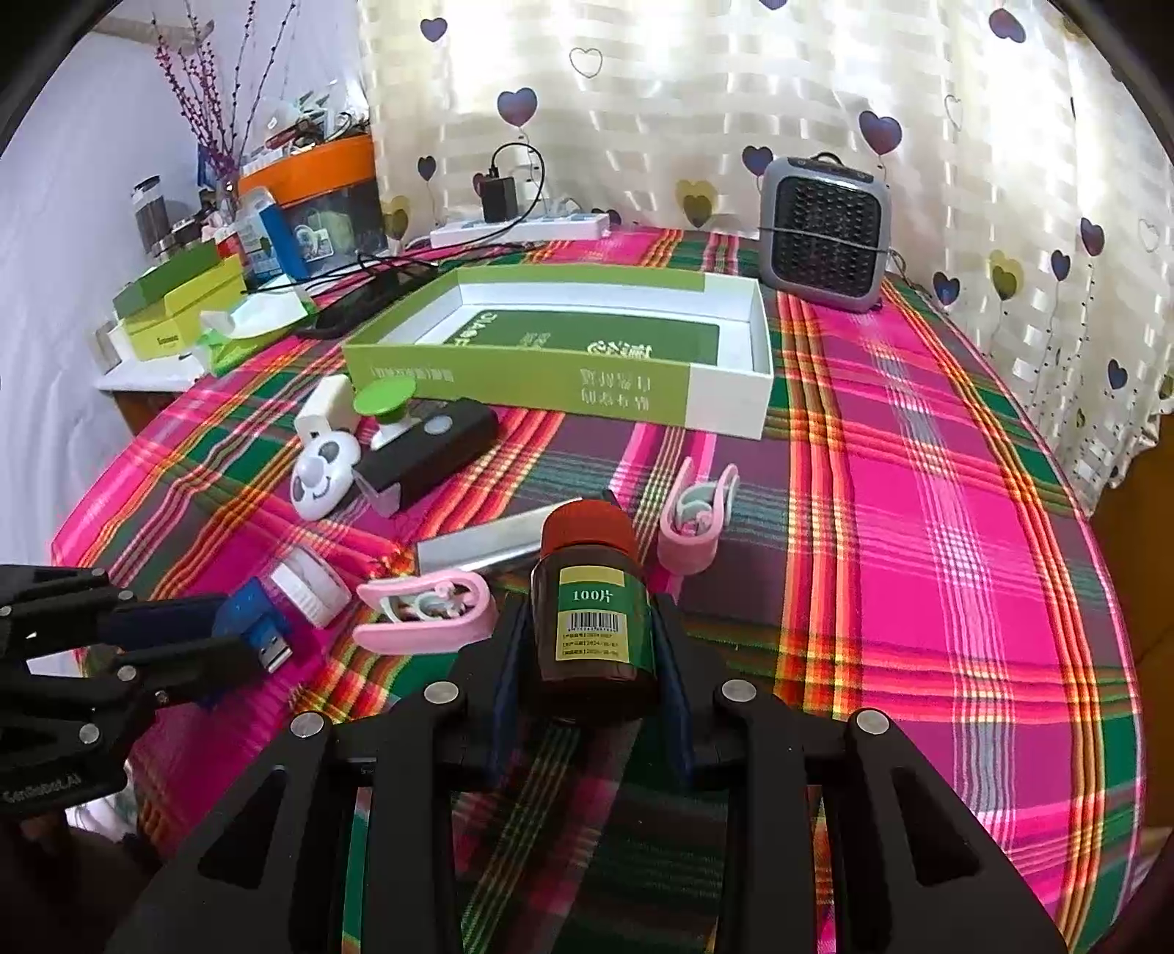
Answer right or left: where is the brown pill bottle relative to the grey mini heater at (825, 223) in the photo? left
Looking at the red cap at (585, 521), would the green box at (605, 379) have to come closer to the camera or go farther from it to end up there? closer
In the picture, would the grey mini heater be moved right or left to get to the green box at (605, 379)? left
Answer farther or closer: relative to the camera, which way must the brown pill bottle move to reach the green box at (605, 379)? farther
